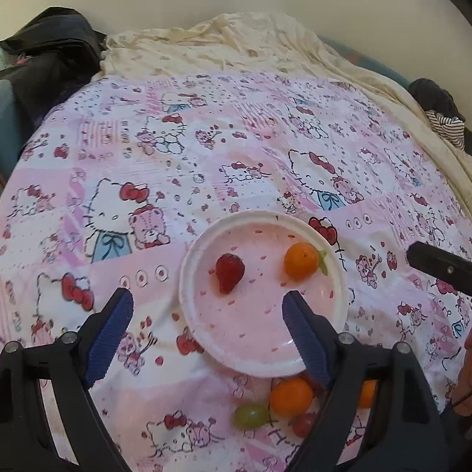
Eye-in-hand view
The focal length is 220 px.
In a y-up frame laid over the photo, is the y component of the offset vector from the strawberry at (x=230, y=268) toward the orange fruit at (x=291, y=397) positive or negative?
negative
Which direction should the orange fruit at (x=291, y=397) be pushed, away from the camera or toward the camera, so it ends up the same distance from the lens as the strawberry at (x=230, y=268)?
away from the camera
